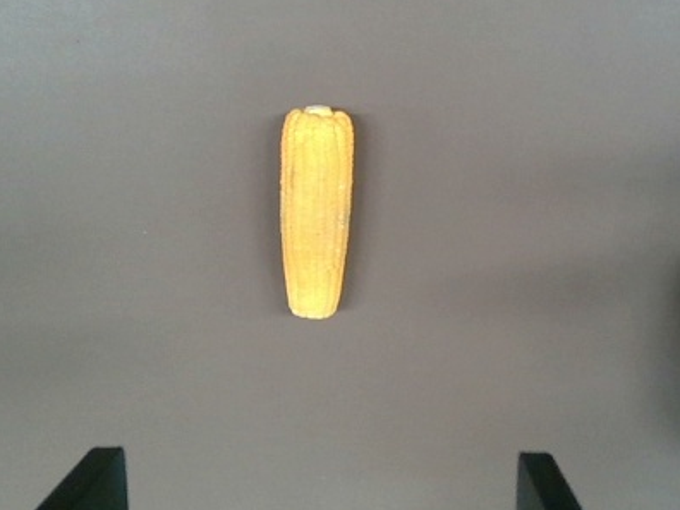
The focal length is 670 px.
the corn width:
4.9 cm
the corn longest visible dimension:
15.5 cm
